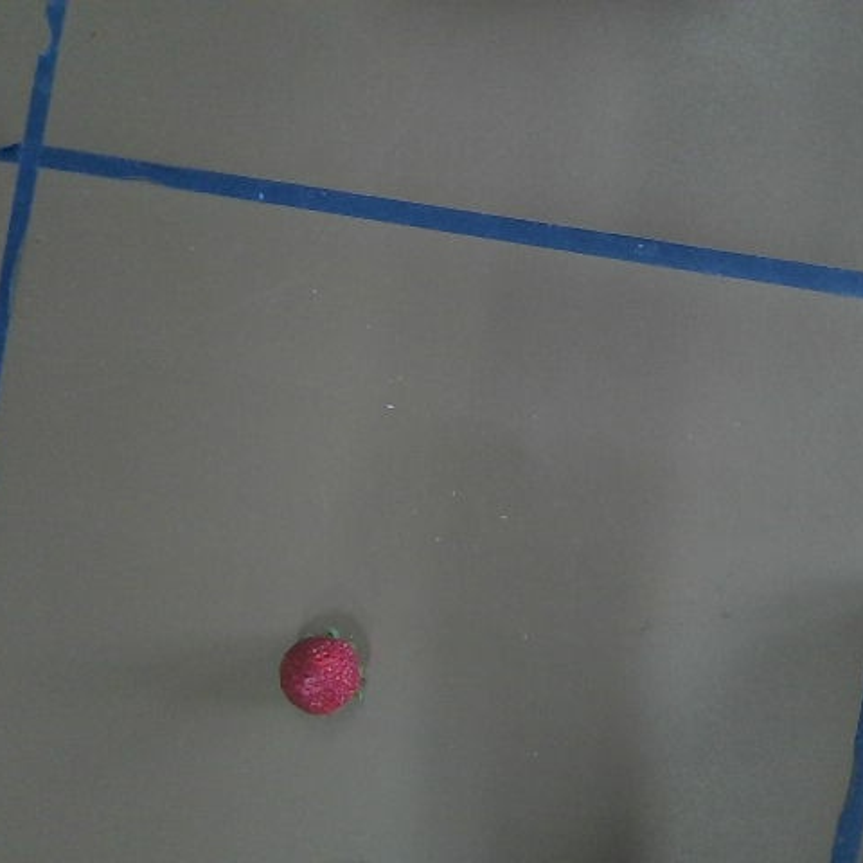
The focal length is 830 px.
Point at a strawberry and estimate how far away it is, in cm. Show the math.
Location: (320, 673)
Edge pixels: (303, 638), (338, 709)
Span in the image = √((338 − 303)² + (709 − 638)²) = 79 px
Actual span ≈ 3.2 cm
Depth = focal length × actual span / span in the image = 830 × 3.2 / 79 = 33.6 cm
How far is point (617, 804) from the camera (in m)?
0.337
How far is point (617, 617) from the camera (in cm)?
33.7
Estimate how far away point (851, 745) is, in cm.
32.5
